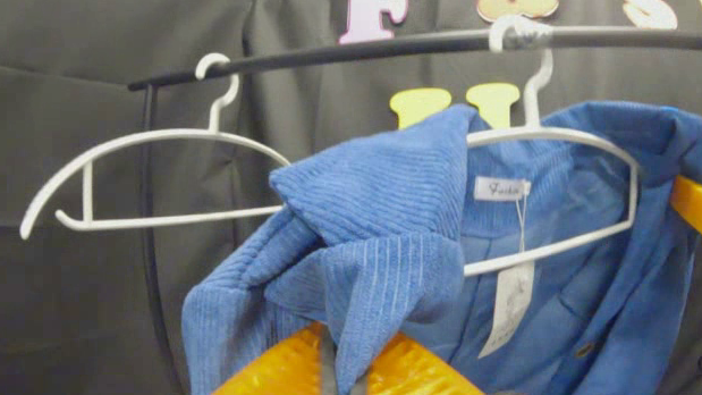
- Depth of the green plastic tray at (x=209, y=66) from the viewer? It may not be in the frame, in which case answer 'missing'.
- missing
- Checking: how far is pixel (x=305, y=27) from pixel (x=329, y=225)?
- ~1143 millimeters
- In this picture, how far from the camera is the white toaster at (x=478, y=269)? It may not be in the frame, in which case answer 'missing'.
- missing
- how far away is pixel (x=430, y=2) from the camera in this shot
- ~917 millimeters
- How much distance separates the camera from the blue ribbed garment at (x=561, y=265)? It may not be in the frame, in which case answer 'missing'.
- ~252 millimeters
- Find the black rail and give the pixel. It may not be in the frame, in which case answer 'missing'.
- (x=402, y=48)
